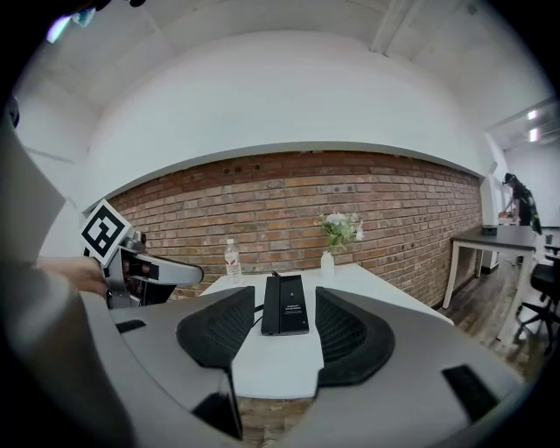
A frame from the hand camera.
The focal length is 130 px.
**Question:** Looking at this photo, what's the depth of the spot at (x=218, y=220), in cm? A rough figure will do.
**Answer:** 75 cm

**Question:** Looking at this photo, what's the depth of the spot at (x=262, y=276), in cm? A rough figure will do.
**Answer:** 70 cm

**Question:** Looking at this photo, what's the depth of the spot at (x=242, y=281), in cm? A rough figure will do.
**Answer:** 66 cm

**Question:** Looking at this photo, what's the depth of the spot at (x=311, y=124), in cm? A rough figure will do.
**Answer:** 59 cm

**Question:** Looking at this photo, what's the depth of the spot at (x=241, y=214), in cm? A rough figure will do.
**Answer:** 74 cm

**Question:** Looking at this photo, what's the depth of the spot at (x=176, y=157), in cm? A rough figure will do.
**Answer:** 61 cm

